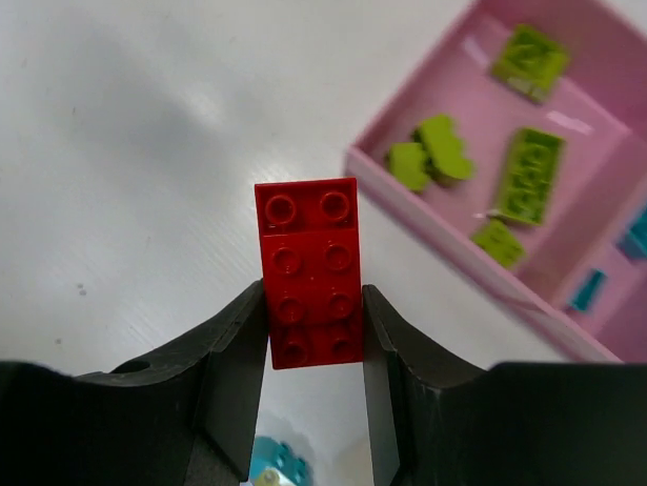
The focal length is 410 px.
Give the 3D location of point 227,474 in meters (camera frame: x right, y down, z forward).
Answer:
(-0.021, 0.050, 0.090)

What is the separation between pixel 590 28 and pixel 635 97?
60mm

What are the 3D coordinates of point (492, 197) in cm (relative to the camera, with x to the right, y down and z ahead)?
(12.4, -3.3, 29.8)

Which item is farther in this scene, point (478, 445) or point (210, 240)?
point (210, 240)

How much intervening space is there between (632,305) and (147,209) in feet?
1.161

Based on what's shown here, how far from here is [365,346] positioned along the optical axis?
12.3 cm

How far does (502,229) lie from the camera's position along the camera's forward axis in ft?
0.906

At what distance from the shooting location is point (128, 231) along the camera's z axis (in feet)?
0.981

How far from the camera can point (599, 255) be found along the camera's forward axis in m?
0.230

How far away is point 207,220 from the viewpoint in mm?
299

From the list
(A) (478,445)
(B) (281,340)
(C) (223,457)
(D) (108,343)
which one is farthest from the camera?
(D) (108,343)

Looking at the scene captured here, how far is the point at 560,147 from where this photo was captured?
0.277 metres

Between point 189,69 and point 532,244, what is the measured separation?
0.282 meters

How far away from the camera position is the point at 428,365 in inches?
3.00

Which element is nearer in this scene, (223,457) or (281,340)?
(223,457)

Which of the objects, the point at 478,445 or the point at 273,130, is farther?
the point at 273,130

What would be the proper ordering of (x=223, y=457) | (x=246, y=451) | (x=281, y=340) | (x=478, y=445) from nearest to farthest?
(x=478, y=445) → (x=223, y=457) → (x=246, y=451) → (x=281, y=340)

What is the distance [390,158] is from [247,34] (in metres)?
0.145

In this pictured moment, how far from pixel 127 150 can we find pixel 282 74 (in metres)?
0.126

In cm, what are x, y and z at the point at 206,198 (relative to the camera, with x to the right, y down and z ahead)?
(-8.4, -3.2, 30.0)

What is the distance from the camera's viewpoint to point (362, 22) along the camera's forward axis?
0.999 ft

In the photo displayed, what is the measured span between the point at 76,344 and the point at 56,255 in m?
0.066

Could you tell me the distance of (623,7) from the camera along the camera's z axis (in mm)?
306
